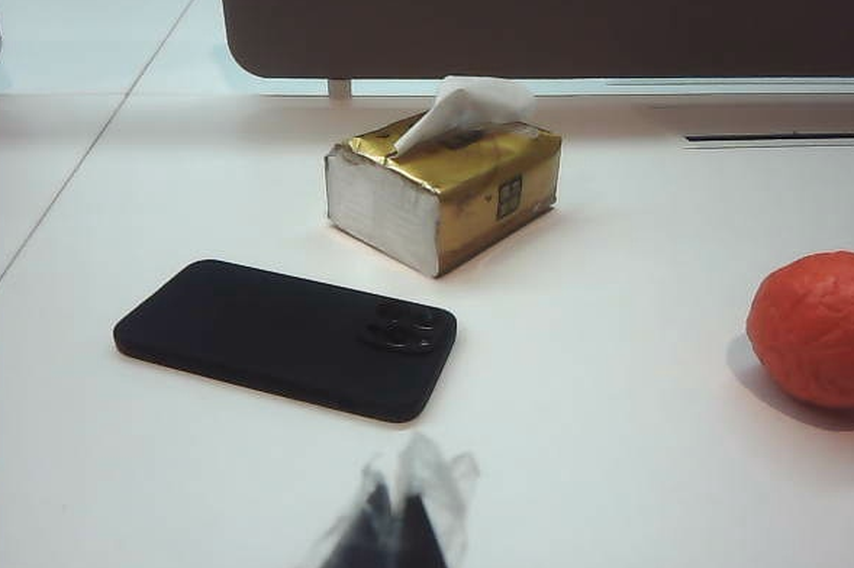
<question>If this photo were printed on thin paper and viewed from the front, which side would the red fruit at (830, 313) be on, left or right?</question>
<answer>right</answer>
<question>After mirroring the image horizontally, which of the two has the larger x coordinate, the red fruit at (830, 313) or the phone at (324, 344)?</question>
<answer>the phone</answer>
